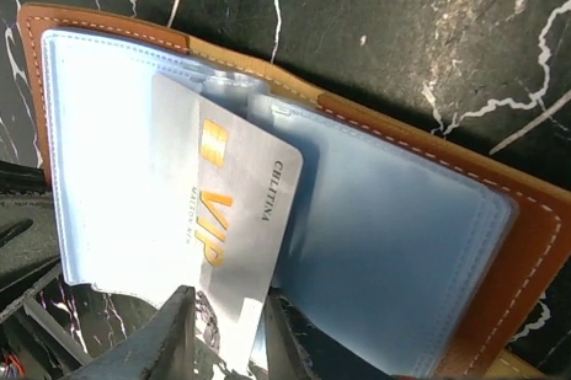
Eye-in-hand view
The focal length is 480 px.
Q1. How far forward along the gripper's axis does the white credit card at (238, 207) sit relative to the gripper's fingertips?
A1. 0.9 cm along the approach axis.

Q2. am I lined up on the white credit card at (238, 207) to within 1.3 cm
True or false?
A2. False

